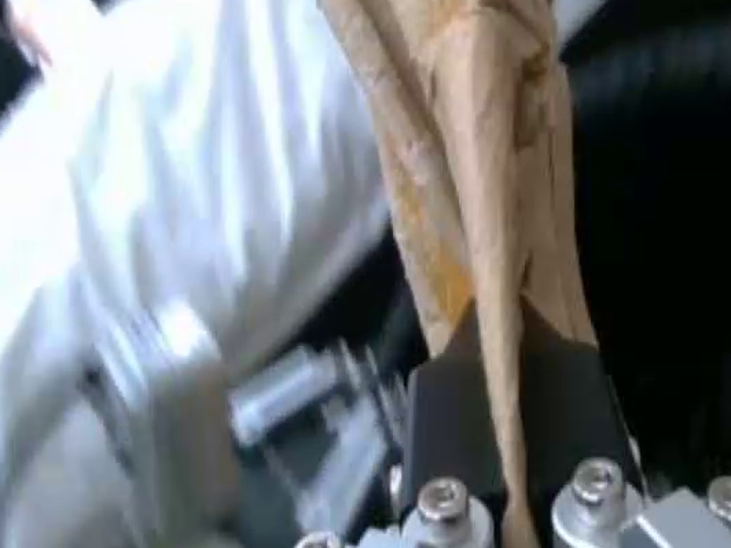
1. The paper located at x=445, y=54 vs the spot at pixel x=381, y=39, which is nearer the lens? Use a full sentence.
The nearer to the camera, of the paper located at x=445, y=54 and the spot at pixel x=381, y=39, is the paper located at x=445, y=54.
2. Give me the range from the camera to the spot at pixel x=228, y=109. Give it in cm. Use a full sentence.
The spot at pixel x=228, y=109 is at a depth of 54.2 cm.
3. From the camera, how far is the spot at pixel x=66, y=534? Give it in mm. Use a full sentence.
The distance between the lens and the spot at pixel x=66, y=534 is 567 mm.
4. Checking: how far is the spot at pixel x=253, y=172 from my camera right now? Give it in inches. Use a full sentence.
The spot at pixel x=253, y=172 has a depth from the camera of 21.3 in.
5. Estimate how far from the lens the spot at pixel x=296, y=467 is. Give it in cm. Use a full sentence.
The camera sees the spot at pixel x=296, y=467 at a depth of 23.3 cm.
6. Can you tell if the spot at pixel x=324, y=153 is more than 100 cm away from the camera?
No.
